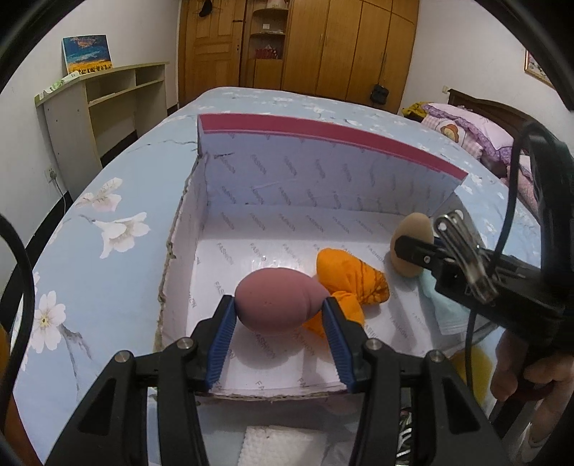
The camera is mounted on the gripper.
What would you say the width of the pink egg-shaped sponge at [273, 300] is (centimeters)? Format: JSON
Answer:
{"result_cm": 4.4}
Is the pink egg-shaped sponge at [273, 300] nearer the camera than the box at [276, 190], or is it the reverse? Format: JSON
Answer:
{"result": "pink egg-shaped sponge"}
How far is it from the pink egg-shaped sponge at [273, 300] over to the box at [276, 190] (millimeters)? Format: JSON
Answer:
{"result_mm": 120}
